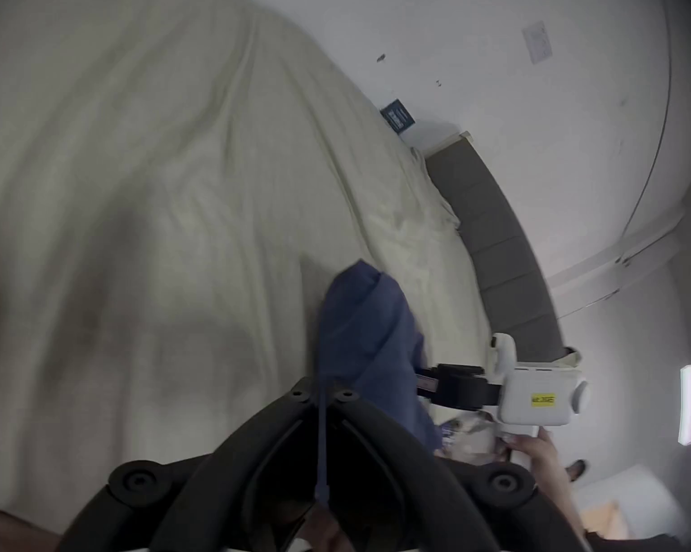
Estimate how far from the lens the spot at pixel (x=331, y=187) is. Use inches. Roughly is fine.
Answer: 11
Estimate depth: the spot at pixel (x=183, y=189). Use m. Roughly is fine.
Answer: 0.12
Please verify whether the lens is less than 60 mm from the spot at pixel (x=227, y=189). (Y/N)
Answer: N
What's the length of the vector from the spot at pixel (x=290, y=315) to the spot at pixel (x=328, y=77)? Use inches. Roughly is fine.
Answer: 23
